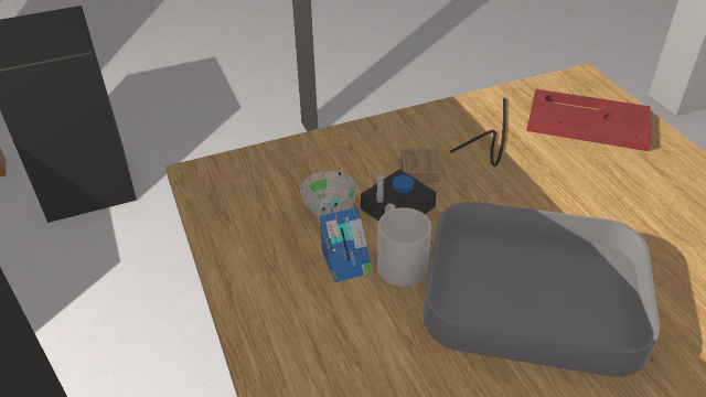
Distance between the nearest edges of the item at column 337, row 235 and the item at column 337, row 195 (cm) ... 3.3
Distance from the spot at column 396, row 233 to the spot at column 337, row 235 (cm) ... 8.4
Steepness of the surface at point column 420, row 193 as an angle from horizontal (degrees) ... 1
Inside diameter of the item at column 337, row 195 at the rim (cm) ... 8.3
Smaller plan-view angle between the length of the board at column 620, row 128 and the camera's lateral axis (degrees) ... 18
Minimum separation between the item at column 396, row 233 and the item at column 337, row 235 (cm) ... 0.8
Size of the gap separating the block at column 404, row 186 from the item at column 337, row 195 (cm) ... 0.7
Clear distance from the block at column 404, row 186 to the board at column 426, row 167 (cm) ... 0.7
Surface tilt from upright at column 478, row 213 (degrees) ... 0
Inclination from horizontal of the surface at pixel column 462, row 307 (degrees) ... 0
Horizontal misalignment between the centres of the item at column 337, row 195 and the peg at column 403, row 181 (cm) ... 11.4
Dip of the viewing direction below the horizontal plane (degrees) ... 41
